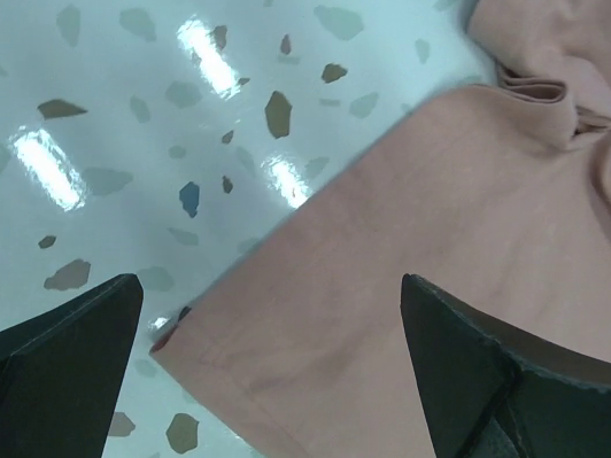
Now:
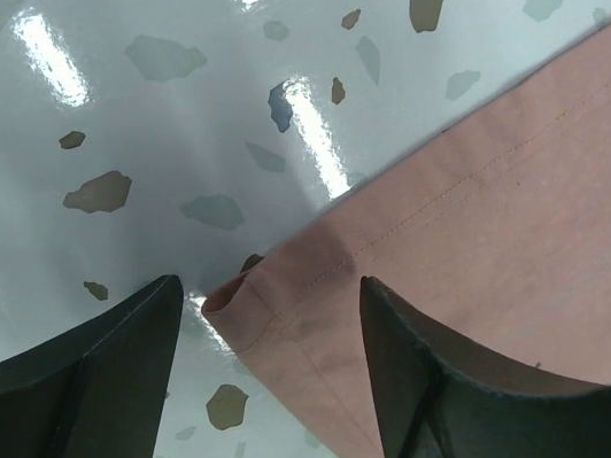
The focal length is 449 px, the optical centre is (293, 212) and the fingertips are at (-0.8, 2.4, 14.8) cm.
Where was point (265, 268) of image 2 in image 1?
[194, 314]
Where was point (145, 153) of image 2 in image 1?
[98, 244]
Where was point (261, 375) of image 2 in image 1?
[204, 401]
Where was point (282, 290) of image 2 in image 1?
[208, 330]
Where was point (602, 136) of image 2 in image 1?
[431, 187]
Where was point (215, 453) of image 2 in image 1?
out of view
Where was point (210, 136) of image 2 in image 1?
[143, 226]
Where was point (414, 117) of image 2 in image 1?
[285, 194]
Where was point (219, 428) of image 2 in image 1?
[179, 452]
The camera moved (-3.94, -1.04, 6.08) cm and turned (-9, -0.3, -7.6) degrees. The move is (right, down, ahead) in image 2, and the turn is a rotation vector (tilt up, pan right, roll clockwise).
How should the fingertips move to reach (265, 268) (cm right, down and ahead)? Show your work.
In image 1: (194, 314)
Lens distortion: small
Corrected for the turn = (194, 314) rotated by (9, 0.3, 7.6) degrees = (191, 229)
Disparity in x = 191 − 265 = -74 px
Pixels from centre = 191 − 293 = -102 px
Depth = (focal length × move right − pixels from centre × move ahead) / disparity = (449 × (-3.94) − (-102) × 6.08) / (-74) = (-1769.06 − (-620.16)) / (-74) = -1148.9 / (-74) = 15.5 cm
Right of the camera = (x − centre x) × depth / focal length = (265 − 293) × 15.5 / 449 = -1.0 cm
Down from the camera = (y − centre y) × depth / focal length = (268 − 212) × 15.5 / 449 = 1.9 cm
From the fingertips = (right, down, depth) − fingertips = (-1.0, 1.9, 15.5) − (-0.8, 2.4, 14.8) = (-0.2, -0.5, 0.7) cm
Between the fingers? maybe
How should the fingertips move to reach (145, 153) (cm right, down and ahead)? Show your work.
In image 1: (98, 244)
Lens distortion: small
Corrected for the turn = (98, 244) rotated by (9, 0.3, 7.6) degrees = (102, 147)
Disparity in x = 102 − 145 = -43 px
Pixels from centre = 102 − 293 = -191 px
Depth = (focal length × move right − pixels from centre × move ahead) / disparity = (449 × (-3.94) − (-191) × 6.08) / (-43) = (-1769.06 − (-1161.28)) / (-43) = -607.78 / (-43) = 14.1 cm
Right of the camera = (x − centre x) × depth / focal length = (145 − 293) × 14.1 / 449 = -4.6 cm
Down from the camera = (y − centre y) × depth / focal length = (153 − 212) × 14.1 / 449 = -1.9 cm
From the fingertips = (right, down, depth) − fingertips = (-4.6, -1.9, 14.1) − (-0.8, 2.4, 14.8) = (-3.8, -4.3, -0.7) cm
Between the fingers? no
